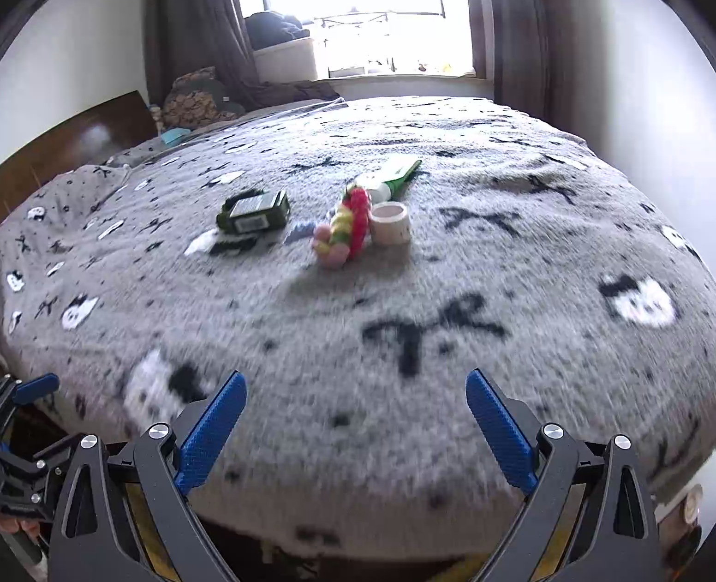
Let me know the depth of the spot at pixel 561,111. (Unit: centimeters)
107.0 cm
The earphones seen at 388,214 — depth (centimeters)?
not in frame
Which would the camera see as farther away: the spot at pixel 377,383 or the bed seen at 515,279?
the bed seen at 515,279
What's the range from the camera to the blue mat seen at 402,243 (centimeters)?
no blue mat in view
